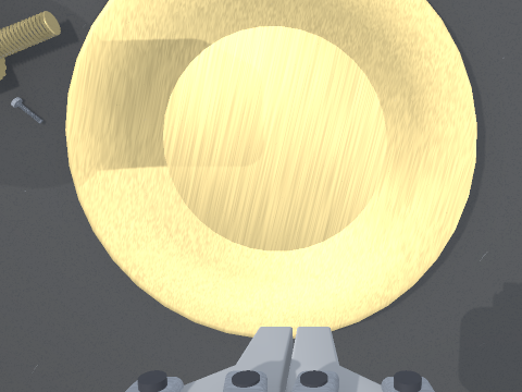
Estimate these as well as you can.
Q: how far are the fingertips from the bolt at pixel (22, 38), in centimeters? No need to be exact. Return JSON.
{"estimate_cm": 32}

